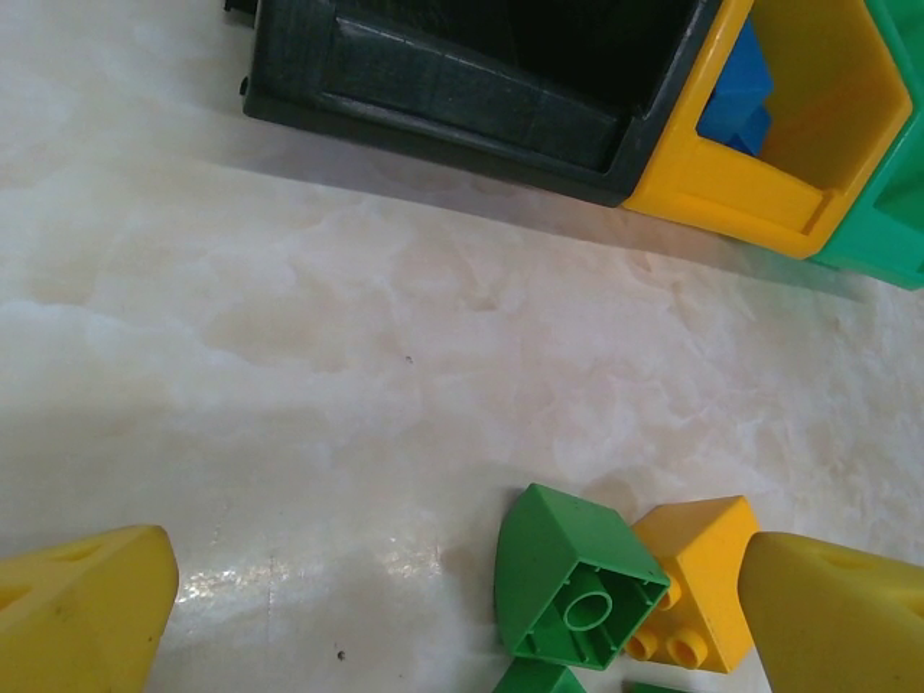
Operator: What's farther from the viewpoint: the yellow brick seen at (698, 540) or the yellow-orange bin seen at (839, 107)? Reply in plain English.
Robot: That would be the yellow-orange bin.
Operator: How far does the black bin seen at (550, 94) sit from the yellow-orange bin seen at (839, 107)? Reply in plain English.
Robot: Just about 6 in.
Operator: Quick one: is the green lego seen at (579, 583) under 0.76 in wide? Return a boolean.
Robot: False
